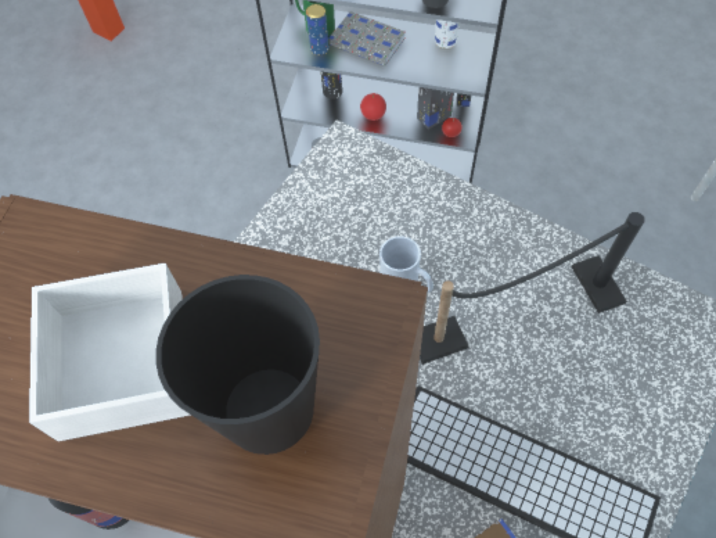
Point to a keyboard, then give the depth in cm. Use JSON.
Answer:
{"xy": [532, 480], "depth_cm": 106.1}

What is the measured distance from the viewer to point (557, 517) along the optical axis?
102.9 cm

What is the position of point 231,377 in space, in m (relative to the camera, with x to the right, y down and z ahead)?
(-0.088, 0.077, 0.467)

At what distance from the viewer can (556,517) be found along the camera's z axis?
1032 millimetres

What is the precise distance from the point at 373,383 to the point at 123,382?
0.179 metres

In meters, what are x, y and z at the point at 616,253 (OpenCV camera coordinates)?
(0.444, -0.025, 1.140)

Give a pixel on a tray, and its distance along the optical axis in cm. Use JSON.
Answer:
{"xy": [100, 352], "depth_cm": 49.5}

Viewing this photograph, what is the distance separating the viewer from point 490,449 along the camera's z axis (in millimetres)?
1089

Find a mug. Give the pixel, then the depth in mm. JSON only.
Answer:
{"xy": [402, 258], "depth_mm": 1264}

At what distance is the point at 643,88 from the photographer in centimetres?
254.8

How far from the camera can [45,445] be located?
1.519 feet

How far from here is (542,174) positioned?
7.736ft

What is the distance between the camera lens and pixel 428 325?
3.983 feet

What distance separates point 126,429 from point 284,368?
0.118 metres

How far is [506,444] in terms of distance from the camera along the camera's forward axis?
1093mm
